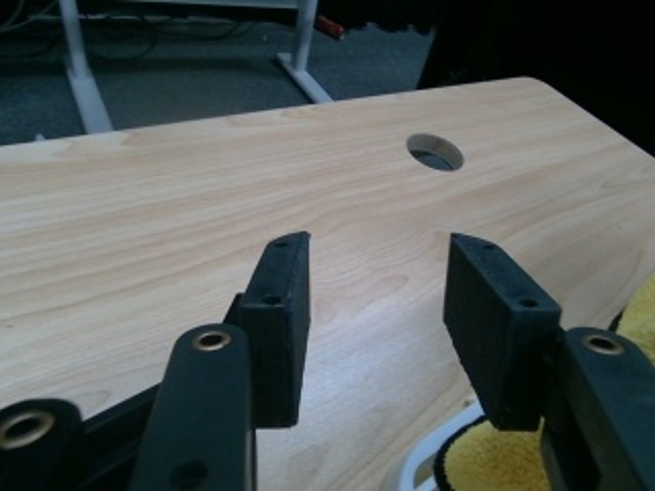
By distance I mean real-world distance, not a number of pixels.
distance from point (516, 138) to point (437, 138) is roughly 0.09 m
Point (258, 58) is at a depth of 1.74 m.
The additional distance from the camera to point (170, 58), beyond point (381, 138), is 1.23 m.
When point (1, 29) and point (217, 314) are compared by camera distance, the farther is point (1, 29).
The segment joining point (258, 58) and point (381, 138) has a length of 1.56 m.
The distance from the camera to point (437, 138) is 0.38 m.
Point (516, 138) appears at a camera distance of 0.41 m.
